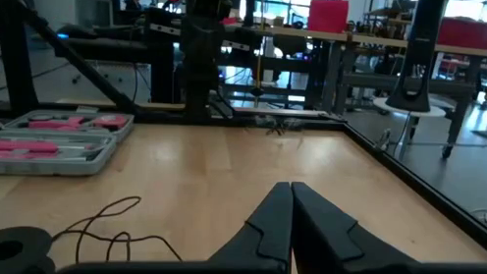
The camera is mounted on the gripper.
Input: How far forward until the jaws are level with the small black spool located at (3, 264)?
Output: Looks like 109 mm.
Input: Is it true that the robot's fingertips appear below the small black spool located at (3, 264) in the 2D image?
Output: No.
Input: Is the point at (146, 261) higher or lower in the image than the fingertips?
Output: In the image, the point at (146, 261) appears lower than the fingertips.
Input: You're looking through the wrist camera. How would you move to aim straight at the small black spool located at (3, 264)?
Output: About 222 mm to the left and 130 mm down.
